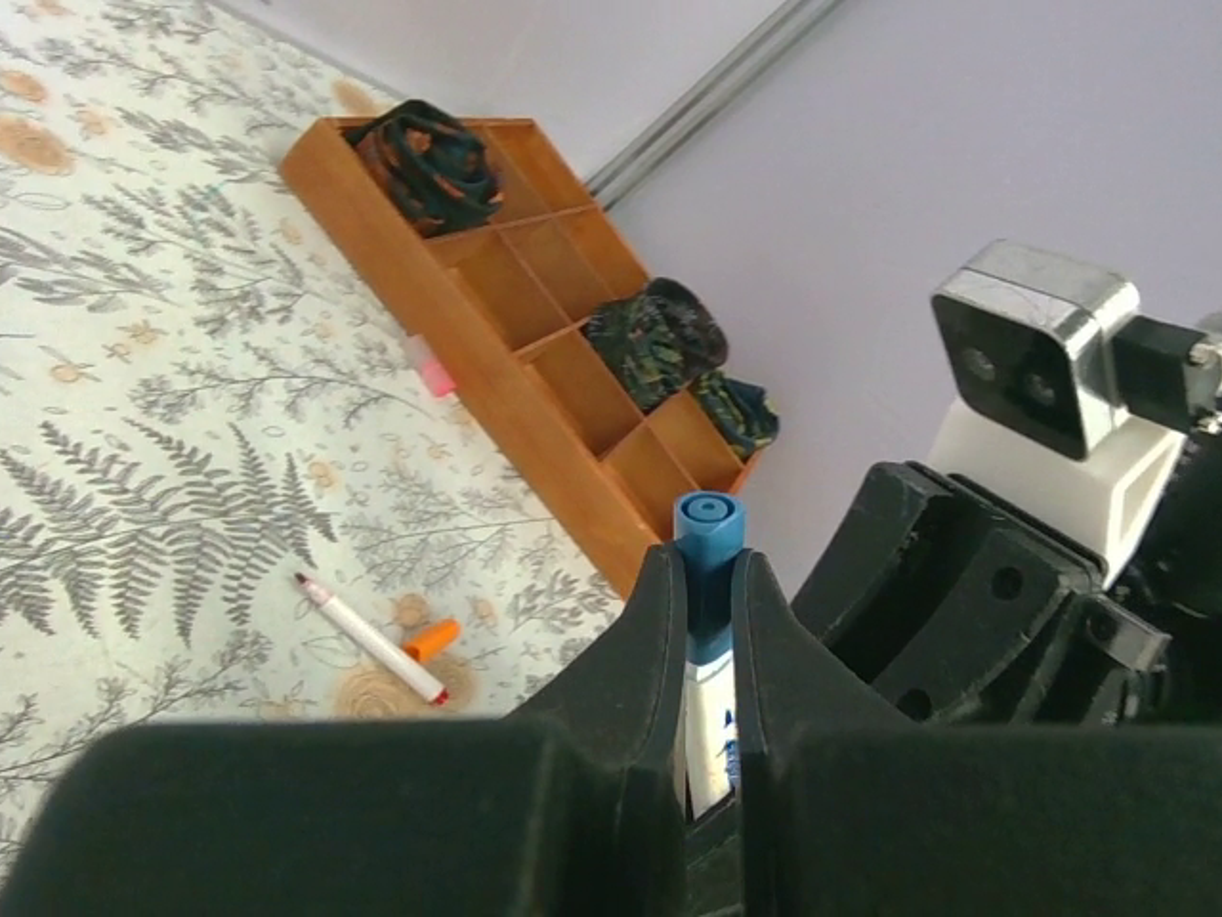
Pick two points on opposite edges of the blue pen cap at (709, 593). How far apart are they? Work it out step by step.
Real size ≈ 2.9 cm
Edge pixels: (709, 491), (709, 660)
Size in the image = 660 - 491 = 169 px
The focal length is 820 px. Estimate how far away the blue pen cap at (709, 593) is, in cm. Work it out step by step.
Distance = focal length · real size / size in the image = 820 · 2.9 / 169 = 14.1 cm
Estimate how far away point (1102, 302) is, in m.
0.173
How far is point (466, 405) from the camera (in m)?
0.511
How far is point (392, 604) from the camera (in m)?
0.396
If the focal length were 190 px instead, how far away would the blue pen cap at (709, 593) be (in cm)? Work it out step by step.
Distance = focal length · real size / size in the image = 190 · 2.9 / 169 = 3.3 cm
